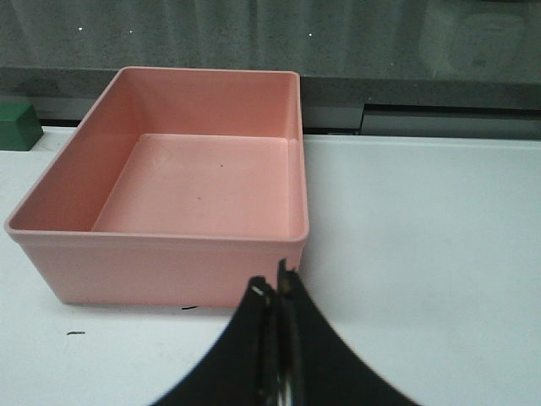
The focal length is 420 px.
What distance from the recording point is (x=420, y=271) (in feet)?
1.401

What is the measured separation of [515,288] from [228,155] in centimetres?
37.0

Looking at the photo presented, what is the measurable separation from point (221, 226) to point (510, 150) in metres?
0.435

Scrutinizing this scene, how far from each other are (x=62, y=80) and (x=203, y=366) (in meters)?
0.610

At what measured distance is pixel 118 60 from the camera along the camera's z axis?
0.598 meters

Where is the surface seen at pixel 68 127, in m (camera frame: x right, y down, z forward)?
(-0.300, -0.099, 0.631)

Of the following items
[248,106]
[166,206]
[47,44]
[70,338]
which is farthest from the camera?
[47,44]

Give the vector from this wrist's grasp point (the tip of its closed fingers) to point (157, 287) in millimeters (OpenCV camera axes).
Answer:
(-99, 50, 247)

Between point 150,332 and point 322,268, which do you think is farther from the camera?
point 322,268

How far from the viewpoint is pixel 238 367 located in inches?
2.83

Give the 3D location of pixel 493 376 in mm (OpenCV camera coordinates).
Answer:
(184, 150, 343)

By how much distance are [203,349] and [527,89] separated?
1.738 feet

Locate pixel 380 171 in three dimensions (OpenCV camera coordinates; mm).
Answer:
(151, -29, 558)

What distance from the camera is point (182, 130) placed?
0.610 metres

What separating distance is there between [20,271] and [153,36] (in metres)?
0.422

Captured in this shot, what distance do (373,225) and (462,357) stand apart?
0.542 feet

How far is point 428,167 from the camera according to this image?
567 mm

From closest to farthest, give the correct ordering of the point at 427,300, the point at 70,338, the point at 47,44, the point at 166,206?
1. the point at 70,338
2. the point at 427,300
3. the point at 166,206
4. the point at 47,44

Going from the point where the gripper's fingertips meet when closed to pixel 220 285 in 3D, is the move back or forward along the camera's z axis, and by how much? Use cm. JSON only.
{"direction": "forward", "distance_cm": 24.3}

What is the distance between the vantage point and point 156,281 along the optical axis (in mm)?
358

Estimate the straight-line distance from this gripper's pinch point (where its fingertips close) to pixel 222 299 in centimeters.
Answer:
27.0

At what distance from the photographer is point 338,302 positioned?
39.6 centimetres

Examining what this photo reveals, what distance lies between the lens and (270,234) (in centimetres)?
46.0

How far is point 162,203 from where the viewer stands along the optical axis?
49.6cm

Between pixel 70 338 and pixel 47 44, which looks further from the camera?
pixel 47 44

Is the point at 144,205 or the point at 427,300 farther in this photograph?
the point at 144,205

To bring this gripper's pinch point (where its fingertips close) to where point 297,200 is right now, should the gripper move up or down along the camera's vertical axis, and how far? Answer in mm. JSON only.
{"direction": "up", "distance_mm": 25}
